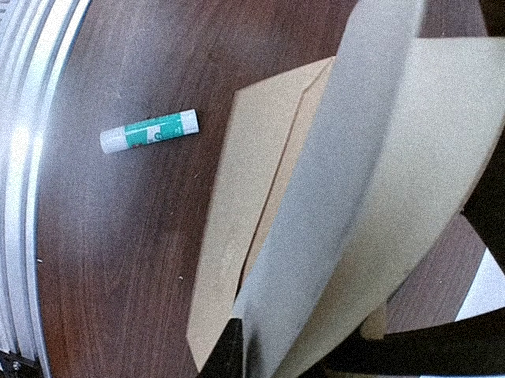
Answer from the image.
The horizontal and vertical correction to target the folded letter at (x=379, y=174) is 25 millimetres to the right and 68 millimetres up.
